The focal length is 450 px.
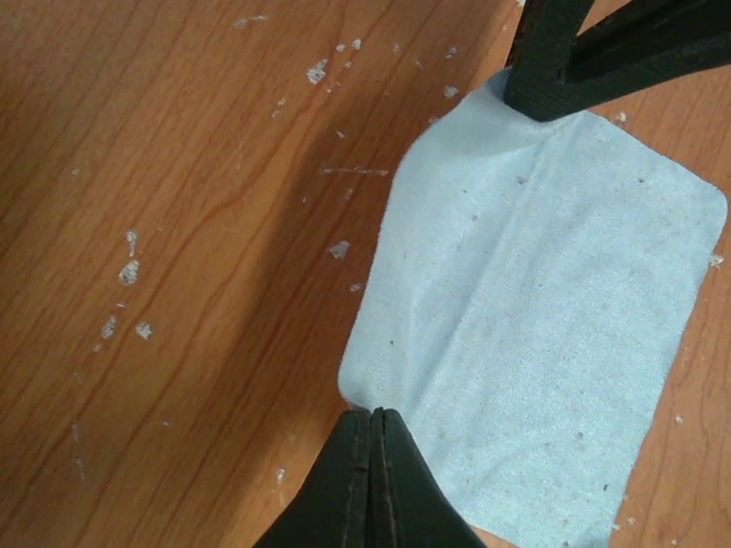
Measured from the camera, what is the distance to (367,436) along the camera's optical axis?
8.3 cm

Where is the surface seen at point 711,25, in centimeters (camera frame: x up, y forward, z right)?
(4.8, 8.6, 6.8)

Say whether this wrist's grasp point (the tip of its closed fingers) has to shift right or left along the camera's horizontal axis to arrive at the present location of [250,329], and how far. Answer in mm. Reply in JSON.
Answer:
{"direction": "left", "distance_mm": 33}

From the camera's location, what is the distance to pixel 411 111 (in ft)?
0.470

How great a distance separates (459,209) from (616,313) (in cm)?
6.4

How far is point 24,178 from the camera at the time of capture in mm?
122

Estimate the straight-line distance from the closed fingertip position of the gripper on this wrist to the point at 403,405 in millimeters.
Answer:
38

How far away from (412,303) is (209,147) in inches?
2.98

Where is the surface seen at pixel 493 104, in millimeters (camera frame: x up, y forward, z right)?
(47, 123, 37)

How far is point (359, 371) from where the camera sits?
0.127 m

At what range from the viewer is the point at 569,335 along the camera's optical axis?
5.68 inches

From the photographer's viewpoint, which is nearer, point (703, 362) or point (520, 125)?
point (520, 125)

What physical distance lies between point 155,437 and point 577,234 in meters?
0.143

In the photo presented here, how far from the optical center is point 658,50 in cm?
9.2

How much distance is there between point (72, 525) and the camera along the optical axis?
11.6 cm

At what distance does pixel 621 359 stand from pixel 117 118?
0.571ft

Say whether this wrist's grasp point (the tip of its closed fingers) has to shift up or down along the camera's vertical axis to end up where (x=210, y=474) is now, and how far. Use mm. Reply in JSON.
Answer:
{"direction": "down", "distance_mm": 20}

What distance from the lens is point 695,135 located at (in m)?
0.161

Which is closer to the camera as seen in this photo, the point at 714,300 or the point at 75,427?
the point at 75,427

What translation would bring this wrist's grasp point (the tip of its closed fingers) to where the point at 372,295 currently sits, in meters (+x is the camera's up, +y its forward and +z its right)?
(0.029, 0.034, 0.002)

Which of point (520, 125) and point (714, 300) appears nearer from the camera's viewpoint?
point (520, 125)

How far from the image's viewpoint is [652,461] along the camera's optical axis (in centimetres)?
14.5

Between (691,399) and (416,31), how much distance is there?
0.154 metres

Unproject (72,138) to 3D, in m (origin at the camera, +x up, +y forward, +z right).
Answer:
(0.039, 0.125, -0.082)
